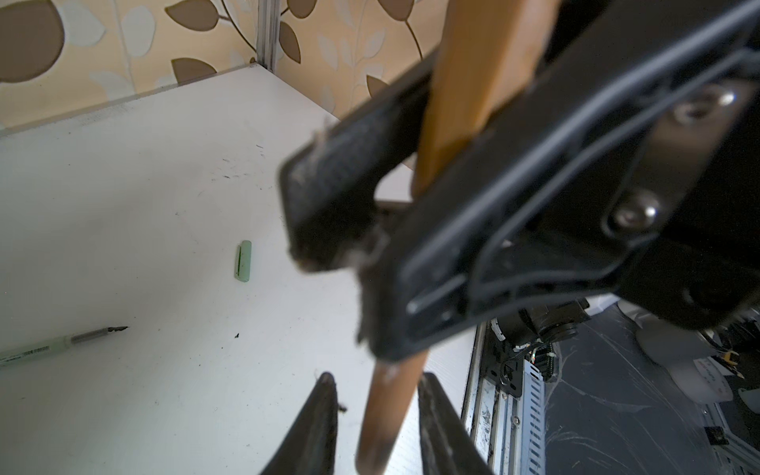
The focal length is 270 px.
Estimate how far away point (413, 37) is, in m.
0.546
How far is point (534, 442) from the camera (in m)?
0.369
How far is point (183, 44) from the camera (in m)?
0.504
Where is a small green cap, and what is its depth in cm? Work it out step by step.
Location: (242, 262)
Opposite edges: (241, 281), (244, 240)
Size in pixels = sqrt((244 - 241)**2 + (281 - 240)**2) = 41 px
Physical size ~ 5.7 cm
Depth = focal length * physical size / size in pixels = 270 * 5.7 / 41 = 37.5 cm
